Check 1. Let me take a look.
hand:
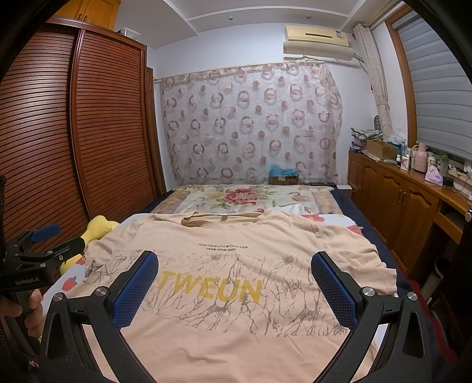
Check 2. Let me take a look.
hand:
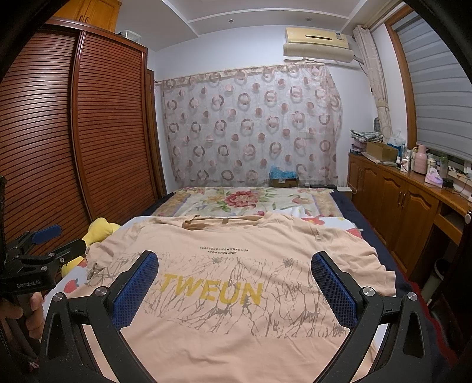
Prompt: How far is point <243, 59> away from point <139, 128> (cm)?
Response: Approximately 145.7 centimeters.

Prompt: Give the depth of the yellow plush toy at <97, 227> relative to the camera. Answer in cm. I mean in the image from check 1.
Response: Approximately 54.9 centimeters.

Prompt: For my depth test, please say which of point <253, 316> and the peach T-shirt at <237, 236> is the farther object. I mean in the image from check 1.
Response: The peach T-shirt at <237, 236>.

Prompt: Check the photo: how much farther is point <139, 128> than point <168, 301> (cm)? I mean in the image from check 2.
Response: Approximately 88.2 centimeters.

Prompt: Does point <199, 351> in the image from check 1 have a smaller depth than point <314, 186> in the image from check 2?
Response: Yes.

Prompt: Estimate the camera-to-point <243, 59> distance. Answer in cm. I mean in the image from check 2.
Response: Approximately 168.5 centimeters.

